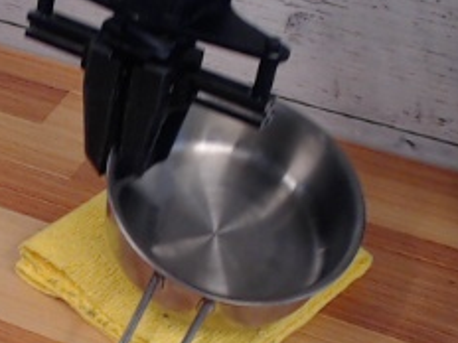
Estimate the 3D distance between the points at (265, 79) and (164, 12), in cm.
4.2
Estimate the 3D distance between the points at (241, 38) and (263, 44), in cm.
0.8
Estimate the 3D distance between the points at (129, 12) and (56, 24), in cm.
3.9
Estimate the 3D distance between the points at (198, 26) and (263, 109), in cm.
3.6
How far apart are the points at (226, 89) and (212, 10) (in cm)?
3.0
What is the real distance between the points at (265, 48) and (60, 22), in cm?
8.4
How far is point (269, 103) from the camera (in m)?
0.42
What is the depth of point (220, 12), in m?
0.43
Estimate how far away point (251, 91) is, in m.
0.42
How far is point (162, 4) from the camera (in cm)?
41.3
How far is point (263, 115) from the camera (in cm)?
41.9
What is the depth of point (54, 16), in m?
0.45
